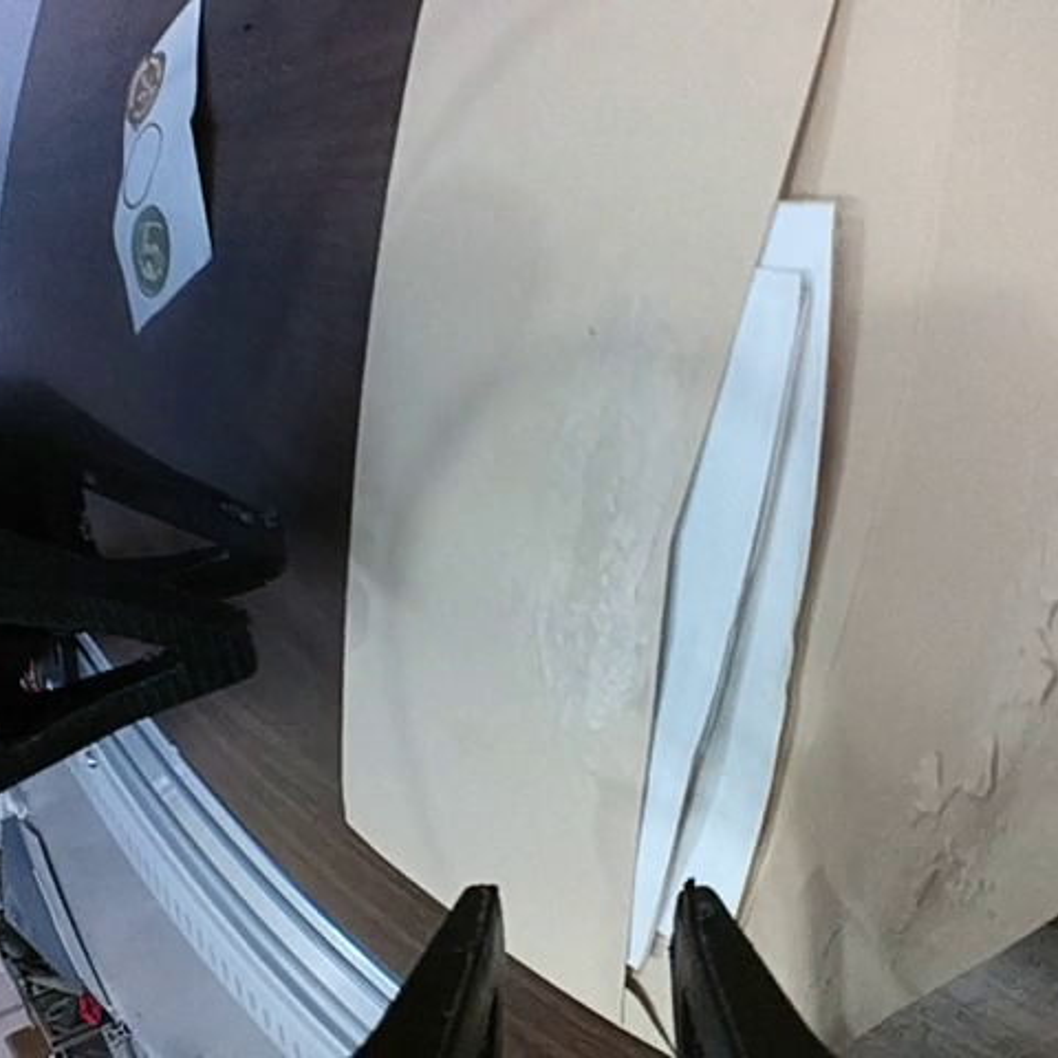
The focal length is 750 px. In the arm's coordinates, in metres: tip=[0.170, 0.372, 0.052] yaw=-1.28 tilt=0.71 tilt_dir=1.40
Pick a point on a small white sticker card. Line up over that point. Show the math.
Small white sticker card: at (159, 210)
Where the gripper would land: (710, 822)
Gap right in the picture ~ -0.196 m
Gap up in the picture ~ 0.150 m
Picture right, in the arm's axes = (cos(yaw), sin(yaw)) = (cos(-1.28), sin(-1.28)) = (0.287, -0.958)
Picture up, in the arm's axes = (-sin(yaw), cos(yaw)) = (0.958, 0.287)
Move = gap right * picture right + gap up * picture up = -0.196 * (0.287, -0.958) + 0.150 * (0.958, 0.287) = (0.087, 0.231) m
New position = tip + move = (0.170, 0.372) + (0.087, 0.231) = (0.257, 0.603) m
Distance to move = sqrt(0.087**2 + 0.231**2) = 0.247 m
Lined up before the move (within 0.02 m)? 0.247 >= 0.02, so no
